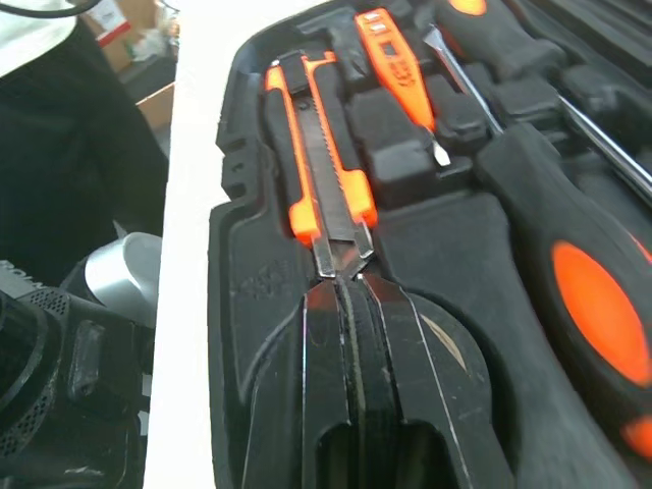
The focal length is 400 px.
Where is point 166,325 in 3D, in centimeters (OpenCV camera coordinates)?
(-6.0, 3.0, 15.0)

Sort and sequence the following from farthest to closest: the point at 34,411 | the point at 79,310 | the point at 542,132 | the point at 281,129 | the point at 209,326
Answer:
the point at 79,310, the point at 34,411, the point at 281,129, the point at 542,132, the point at 209,326

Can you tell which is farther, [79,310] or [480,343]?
[79,310]

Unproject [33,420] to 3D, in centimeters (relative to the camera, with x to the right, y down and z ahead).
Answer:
(-17.1, 10.2, 23.2)

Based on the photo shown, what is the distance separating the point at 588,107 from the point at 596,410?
3.87 inches

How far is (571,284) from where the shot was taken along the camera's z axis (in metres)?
0.088

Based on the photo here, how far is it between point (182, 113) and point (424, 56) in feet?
0.506

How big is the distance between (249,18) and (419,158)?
264mm

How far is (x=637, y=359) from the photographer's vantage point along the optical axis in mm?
74

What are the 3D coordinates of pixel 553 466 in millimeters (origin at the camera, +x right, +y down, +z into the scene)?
(41, 40, 71)

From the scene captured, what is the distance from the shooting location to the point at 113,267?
35.1 centimetres

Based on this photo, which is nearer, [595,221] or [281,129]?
[595,221]

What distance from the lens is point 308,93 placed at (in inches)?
7.26

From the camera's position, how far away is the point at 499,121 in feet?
0.444

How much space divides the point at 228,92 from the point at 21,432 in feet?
0.736

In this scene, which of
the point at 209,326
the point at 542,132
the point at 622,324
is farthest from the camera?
the point at 542,132

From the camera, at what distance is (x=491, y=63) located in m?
0.155

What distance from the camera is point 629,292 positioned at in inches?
3.16

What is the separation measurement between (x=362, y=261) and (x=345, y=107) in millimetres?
82

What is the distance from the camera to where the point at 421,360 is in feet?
0.214

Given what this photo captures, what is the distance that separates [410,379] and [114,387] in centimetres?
27.6

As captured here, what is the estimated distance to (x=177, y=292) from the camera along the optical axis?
0.521ft

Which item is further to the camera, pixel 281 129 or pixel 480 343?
pixel 281 129
